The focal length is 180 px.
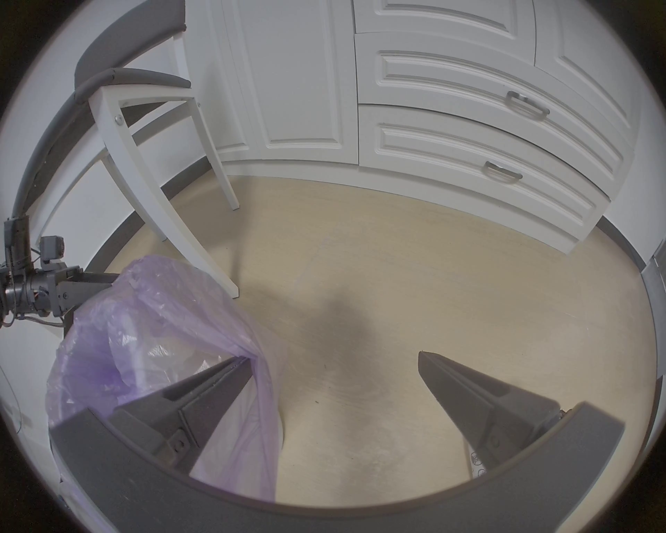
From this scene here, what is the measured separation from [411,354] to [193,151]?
1.36 meters

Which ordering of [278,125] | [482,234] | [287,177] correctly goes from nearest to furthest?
1. [482,234]
2. [278,125]
3. [287,177]

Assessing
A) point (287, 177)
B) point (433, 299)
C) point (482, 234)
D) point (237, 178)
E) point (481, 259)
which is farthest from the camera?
point (237, 178)

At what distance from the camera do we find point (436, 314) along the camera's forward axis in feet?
1.00

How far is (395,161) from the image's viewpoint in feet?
1.48

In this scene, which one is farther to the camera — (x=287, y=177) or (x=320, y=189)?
(x=287, y=177)

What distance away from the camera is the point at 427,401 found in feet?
0.72

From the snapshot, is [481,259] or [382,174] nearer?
[481,259]

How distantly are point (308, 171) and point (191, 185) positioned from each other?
0.76m

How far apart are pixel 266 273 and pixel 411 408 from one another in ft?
1.26

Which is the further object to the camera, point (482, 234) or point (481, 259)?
point (482, 234)

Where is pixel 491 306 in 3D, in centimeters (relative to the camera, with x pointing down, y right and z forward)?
(8.2, 32.7, 29.5)

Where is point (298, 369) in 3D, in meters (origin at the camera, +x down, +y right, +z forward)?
(0.169, -0.057, 0.272)

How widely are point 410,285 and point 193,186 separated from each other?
3.833 ft

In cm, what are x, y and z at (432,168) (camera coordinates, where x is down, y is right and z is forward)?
(-26.8, 27.1, 41.7)

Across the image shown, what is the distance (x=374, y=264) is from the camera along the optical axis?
0.39m

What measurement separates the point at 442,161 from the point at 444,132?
0.08 metres

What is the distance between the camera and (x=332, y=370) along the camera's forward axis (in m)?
0.27

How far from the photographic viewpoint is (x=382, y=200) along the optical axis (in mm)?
528

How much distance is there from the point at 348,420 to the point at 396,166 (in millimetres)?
595

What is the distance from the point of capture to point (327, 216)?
0.50m

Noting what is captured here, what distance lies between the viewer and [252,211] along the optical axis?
0.56 meters

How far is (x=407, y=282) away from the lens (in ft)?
1.16
